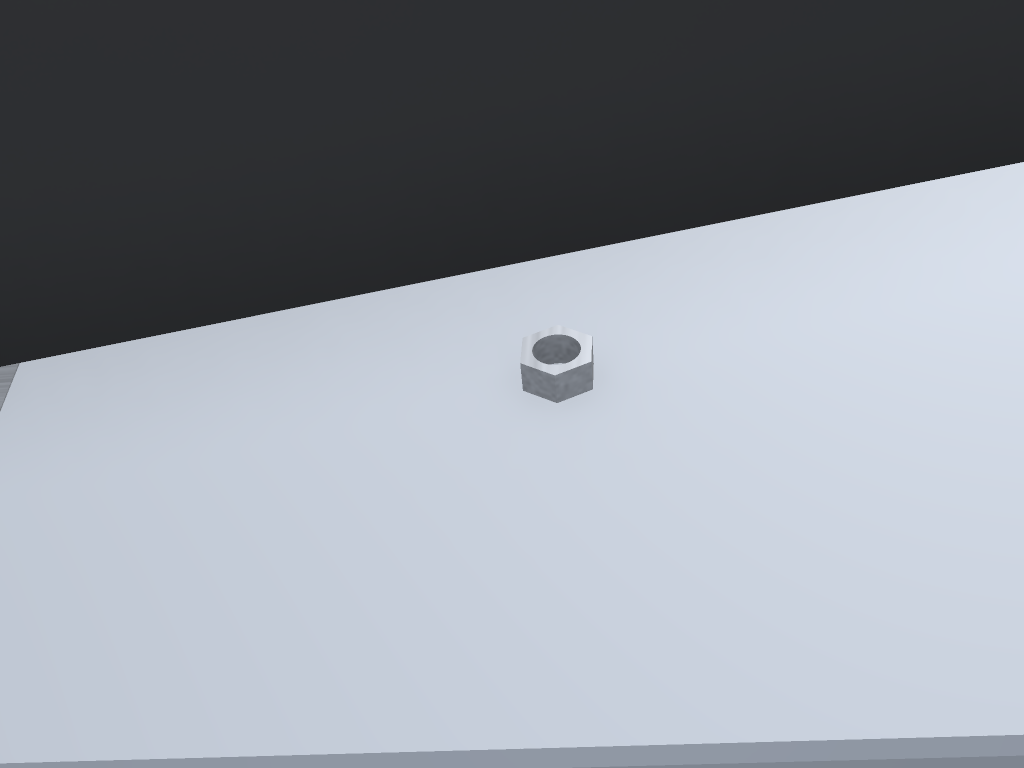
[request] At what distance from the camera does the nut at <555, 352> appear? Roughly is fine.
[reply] Estimated at 269 millimeters.
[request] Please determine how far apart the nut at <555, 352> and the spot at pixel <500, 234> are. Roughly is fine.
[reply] Around 34 millimeters, point to point.
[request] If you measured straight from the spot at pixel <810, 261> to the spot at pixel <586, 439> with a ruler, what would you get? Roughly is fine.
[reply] Best guess: 68 millimeters.
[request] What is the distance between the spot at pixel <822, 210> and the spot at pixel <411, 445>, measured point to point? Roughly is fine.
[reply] That's roughly 106 millimeters.
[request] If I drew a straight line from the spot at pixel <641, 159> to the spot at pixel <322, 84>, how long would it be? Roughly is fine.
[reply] Looks like 66 millimeters.
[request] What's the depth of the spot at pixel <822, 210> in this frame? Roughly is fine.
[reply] 303 millimeters or so.
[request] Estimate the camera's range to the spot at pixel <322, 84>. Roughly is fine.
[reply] That's 262 millimeters.
